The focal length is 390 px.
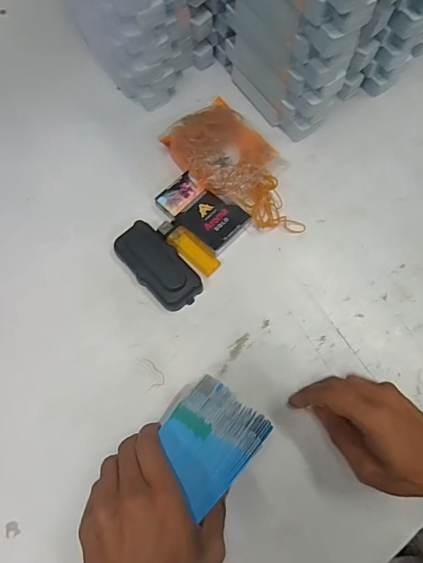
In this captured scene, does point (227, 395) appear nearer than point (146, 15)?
Yes

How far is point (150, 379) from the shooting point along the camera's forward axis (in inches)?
15.82

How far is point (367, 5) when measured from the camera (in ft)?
1.082

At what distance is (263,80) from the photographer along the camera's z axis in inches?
18.17

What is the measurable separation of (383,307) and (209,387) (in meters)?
0.217

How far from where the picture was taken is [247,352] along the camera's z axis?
1.346 feet

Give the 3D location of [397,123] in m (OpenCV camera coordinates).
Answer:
(0.241, -0.204, 0.502)

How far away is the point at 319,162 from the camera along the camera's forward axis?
480 mm

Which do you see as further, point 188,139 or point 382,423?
point 188,139

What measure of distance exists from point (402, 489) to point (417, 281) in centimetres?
22.2

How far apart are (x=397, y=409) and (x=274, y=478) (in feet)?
0.446

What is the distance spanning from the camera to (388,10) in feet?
1.337

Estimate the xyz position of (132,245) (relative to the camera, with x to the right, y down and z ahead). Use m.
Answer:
(-0.087, -0.040, 0.428)

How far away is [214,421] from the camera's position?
32.9 cm

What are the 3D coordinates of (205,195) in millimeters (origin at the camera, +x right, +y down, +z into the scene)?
(-7, -99, 448)

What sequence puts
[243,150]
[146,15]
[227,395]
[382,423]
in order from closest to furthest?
[382,423] → [227,395] → [146,15] → [243,150]

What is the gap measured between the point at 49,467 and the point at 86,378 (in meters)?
0.088

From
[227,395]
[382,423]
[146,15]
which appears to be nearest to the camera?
[382,423]

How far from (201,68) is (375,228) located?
0.312m

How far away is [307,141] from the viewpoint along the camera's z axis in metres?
0.486

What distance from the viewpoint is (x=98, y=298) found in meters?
0.430

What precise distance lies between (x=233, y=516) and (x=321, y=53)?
0.444 m

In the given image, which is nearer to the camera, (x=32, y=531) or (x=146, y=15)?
(x=32, y=531)
